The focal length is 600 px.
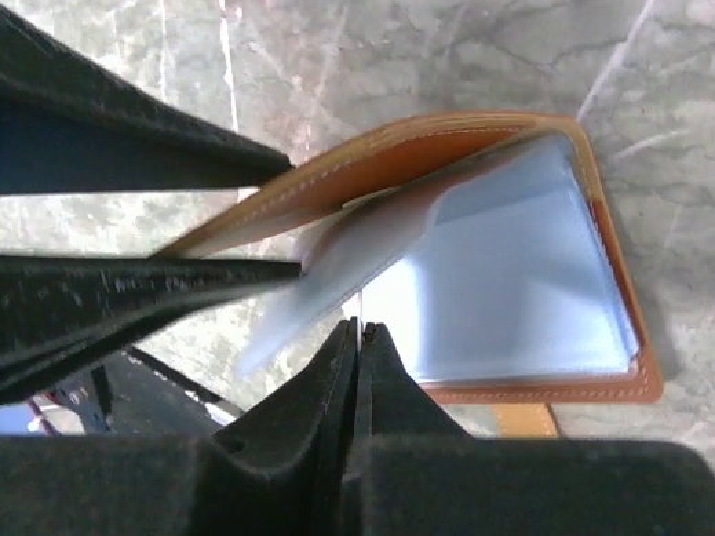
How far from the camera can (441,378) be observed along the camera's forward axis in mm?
199

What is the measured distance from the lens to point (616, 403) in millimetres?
175

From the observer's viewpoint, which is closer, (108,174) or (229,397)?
(108,174)

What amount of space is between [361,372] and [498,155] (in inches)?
2.64

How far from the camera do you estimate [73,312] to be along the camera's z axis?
107 millimetres

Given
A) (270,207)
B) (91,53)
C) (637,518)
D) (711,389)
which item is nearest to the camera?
(637,518)

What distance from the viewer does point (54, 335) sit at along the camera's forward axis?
4.10 inches

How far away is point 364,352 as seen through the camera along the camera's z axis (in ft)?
0.39

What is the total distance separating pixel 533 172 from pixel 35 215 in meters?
0.33

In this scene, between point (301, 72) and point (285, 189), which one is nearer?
point (285, 189)

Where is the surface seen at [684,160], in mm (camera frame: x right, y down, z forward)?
(77, -25, 137)

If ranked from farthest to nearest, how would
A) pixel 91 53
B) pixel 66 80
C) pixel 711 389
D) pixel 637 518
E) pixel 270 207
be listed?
1. pixel 91 53
2. pixel 711 389
3. pixel 270 207
4. pixel 66 80
5. pixel 637 518

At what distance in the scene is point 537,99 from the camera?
153mm

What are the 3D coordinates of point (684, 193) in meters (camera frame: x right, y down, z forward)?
(0.079, -0.018, 0.140)

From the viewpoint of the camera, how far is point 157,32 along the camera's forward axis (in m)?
0.23

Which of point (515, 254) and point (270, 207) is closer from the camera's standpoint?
point (270, 207)

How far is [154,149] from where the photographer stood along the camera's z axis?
132mm

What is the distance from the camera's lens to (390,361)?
0.11 meters

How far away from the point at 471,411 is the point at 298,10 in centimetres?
14.7

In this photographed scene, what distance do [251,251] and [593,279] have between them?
145 mm

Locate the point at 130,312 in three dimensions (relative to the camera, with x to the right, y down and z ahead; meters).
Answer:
(-0.043, 0.008, 0.116)

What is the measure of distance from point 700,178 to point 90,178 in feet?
0.47

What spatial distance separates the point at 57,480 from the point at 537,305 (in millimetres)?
151
